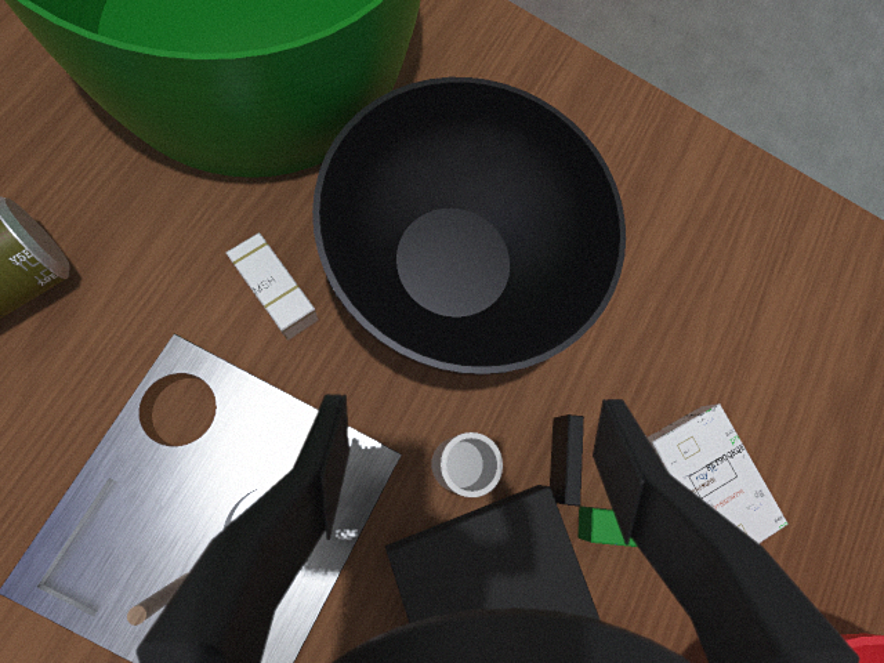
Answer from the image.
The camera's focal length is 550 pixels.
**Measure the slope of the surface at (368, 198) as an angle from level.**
50 degrees

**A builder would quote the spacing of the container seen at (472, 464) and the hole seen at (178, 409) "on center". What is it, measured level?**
0.160 m

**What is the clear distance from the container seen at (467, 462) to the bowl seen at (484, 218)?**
0.031 m

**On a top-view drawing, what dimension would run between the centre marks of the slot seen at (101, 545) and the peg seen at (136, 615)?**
0.047 m

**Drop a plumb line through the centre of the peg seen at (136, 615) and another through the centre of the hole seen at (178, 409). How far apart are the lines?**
0.088 m

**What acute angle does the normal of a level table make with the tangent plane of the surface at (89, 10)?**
13 degrees

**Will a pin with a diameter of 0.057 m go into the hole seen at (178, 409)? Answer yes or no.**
no

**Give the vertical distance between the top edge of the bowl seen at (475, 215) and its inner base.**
0.070 m

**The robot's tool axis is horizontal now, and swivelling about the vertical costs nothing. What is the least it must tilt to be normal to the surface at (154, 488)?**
90 degrees

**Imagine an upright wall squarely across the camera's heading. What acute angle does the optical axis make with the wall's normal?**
74 degrees

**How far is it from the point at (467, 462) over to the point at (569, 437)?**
0.061 m

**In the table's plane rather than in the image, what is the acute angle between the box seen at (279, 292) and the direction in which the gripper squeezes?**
52 degrees

